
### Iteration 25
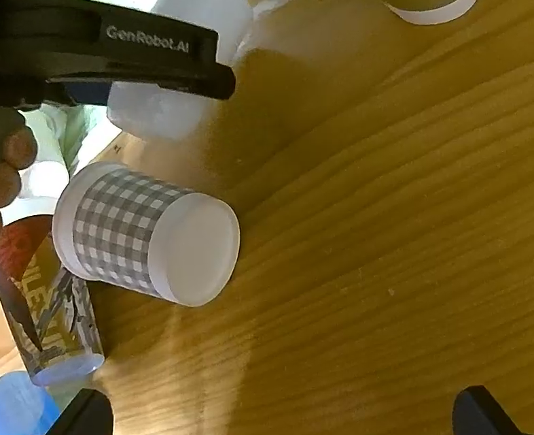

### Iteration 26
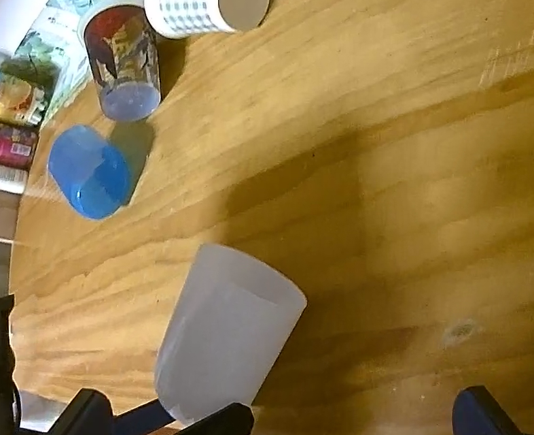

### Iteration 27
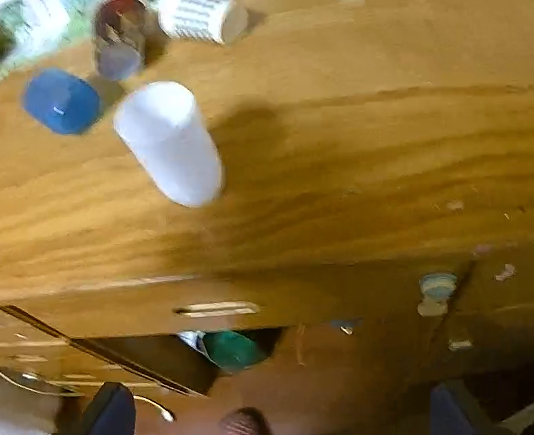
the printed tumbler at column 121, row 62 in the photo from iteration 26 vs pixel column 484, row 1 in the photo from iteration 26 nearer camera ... pixel column 484, row 1 in the photo from iteration 26
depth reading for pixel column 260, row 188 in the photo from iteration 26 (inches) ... 10.5
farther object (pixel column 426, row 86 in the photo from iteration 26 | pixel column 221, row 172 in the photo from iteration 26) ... pixel column 221, row 172 in the photo from iteration 26
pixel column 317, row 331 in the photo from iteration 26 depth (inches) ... 8.5
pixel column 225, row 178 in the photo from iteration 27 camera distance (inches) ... 14.0
